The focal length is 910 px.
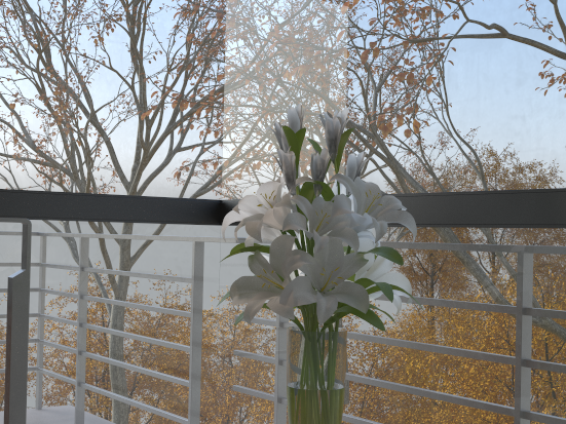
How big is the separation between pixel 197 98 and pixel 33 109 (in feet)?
3.94

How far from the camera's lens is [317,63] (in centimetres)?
1242

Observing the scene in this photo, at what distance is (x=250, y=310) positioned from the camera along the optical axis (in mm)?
1991

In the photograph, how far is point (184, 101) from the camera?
48.5 feet

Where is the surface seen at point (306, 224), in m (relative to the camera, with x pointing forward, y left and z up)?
(2.12, -0.05, -0.03)

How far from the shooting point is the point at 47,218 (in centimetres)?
295

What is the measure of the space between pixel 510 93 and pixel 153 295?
2.58 m

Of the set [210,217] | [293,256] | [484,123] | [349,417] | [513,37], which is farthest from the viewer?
[513,37]

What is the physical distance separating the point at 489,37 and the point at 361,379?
6151 millimetres

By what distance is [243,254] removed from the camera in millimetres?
5735

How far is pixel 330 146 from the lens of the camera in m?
2.05

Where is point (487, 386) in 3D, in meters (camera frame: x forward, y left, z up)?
(34.91, -7.84, -6.70)

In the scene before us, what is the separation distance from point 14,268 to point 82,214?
7.75 ft

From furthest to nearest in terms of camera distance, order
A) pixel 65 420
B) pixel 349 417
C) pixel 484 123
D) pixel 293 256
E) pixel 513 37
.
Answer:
1. pixel 513 37
2. pixel 65 420
3. pixel 349 417
4. pixel 484 123
5. pixel 293 256

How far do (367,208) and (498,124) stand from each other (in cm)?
243

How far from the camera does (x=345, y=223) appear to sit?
2.02 metres

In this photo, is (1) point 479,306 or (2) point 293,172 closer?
(2) point 293,172

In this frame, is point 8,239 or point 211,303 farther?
point 211,303

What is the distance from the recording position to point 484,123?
14.4 ft

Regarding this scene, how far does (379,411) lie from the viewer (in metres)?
58.9

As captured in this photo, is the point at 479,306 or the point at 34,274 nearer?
the point at 34,274

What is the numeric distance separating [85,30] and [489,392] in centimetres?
3300

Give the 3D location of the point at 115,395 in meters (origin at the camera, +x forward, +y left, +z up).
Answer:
(8.54, 1.57, -1.73)
